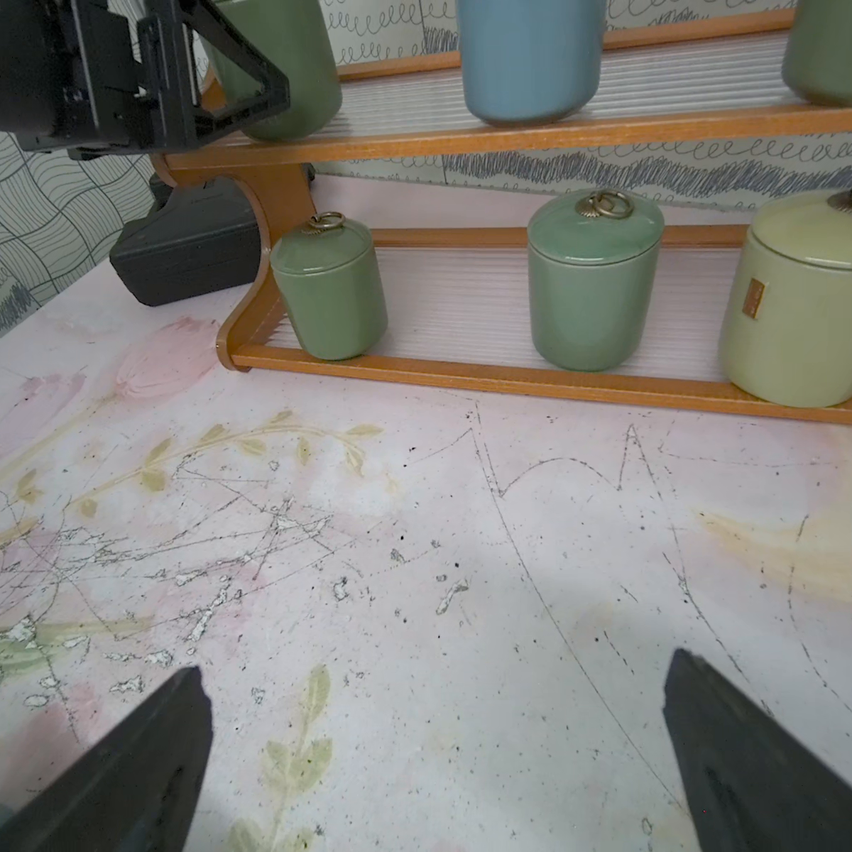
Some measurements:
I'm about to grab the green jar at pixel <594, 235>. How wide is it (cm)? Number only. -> 7.3
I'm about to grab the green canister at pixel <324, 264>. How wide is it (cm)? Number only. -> 7.1
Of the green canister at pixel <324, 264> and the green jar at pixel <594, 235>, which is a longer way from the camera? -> green canister
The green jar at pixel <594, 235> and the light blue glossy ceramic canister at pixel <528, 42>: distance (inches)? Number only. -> 3.8
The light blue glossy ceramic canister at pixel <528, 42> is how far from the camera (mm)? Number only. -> 227
